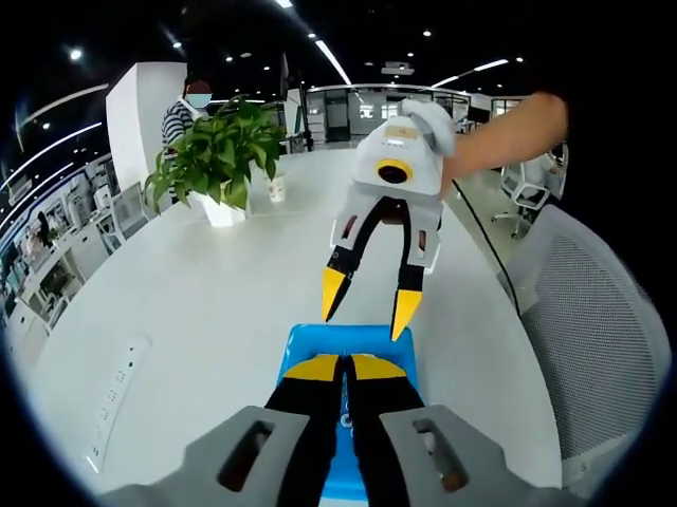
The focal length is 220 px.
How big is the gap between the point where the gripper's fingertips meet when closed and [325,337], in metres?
0.114

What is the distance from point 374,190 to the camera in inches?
7.75

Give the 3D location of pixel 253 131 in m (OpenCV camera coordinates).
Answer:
(-0.211, -0.294, 0.446)

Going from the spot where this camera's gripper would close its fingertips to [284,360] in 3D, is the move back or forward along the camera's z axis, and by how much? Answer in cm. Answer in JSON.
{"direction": "forward", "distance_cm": 7.0}

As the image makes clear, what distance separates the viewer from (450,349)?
231mm

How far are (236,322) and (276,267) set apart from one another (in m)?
0.134

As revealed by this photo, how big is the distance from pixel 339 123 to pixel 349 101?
2.258ft

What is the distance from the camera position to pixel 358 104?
4.987 metres

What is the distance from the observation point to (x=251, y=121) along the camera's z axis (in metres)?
0.445

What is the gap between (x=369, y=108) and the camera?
16.392 ft

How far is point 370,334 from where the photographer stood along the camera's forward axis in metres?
0.213

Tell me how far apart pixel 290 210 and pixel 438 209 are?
486 mm

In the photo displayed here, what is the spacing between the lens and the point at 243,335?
270 millimetres

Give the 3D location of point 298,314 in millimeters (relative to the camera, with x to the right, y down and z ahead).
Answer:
(-60, 84, 300)

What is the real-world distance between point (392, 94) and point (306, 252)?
242.97 inches

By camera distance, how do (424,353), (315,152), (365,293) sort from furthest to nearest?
(315,152)
(365,293)
(424,353)

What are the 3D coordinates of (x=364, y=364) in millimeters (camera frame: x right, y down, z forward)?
(11, 53, 96)

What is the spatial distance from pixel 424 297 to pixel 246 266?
319 mm

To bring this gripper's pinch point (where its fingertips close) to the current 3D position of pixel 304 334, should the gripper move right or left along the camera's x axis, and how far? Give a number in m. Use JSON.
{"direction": "left", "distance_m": 0.043}

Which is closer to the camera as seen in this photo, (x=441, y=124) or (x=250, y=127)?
(x=441, y=124)

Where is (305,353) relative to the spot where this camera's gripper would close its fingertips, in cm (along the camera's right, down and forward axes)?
(-4.3, 5.0, 10.9)

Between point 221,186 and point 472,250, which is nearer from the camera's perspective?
point 472,250

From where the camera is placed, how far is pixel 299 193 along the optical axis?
72.7cm

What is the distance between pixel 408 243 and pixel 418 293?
0.146ft

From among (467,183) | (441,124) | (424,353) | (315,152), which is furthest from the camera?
(467,183)

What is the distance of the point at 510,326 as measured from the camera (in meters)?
0.235

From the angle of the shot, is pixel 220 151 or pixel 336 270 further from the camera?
pixel 220 151
